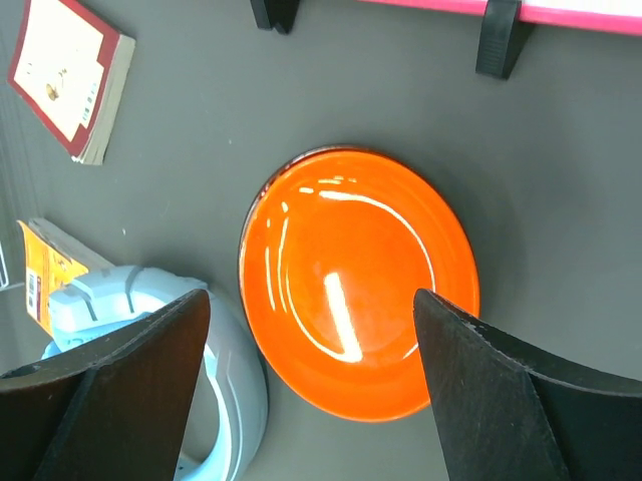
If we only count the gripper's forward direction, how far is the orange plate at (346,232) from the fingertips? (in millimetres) 73 mm in the pointing direction.
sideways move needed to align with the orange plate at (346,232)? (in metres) That's 0.019 m right.
